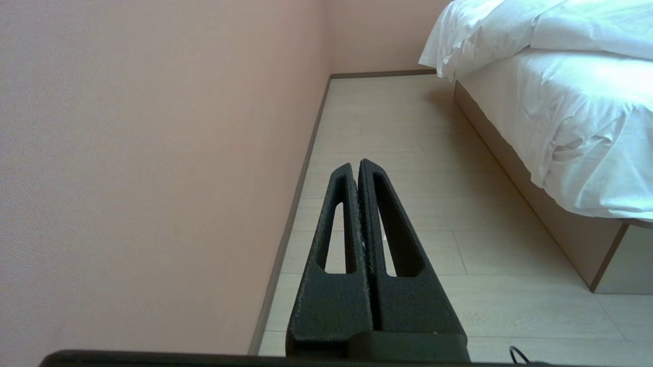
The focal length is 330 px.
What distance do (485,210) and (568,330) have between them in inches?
19.70

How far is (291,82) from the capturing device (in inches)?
51.96

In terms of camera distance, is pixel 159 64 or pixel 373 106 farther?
pixel 373 106

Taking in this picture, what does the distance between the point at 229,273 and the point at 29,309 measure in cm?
42.3

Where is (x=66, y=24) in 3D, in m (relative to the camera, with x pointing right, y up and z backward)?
(-0.254, 0.158, -0.317)

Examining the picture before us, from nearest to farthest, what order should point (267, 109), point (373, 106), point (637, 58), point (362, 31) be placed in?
point (637, 58), point (267, 109), point (373, 106), point (362, 31)

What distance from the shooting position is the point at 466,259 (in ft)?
3.369

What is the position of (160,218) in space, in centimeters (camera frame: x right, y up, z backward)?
(-23.5, -4.3, -46.1)

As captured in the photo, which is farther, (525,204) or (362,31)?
(362,31)

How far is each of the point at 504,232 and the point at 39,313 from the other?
1.185m

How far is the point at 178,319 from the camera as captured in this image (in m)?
0.498

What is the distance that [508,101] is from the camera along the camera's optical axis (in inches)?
37.59

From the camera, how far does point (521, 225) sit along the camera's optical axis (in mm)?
1143

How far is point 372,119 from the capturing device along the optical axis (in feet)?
6.818

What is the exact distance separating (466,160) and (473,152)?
0.099 metres

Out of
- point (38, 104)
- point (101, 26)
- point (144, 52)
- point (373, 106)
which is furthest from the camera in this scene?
point (373, 106)

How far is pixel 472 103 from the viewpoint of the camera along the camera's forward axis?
1829 mm

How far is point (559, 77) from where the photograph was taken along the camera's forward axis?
29.30 inches

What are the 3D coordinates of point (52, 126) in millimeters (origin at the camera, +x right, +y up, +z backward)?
(-254, 57, -301)

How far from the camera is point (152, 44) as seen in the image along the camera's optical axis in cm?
45.0

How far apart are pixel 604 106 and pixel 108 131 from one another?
2.677 ft

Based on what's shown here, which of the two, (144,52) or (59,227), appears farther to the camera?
(144,52)

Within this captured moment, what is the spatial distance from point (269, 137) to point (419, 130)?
113.3 cm
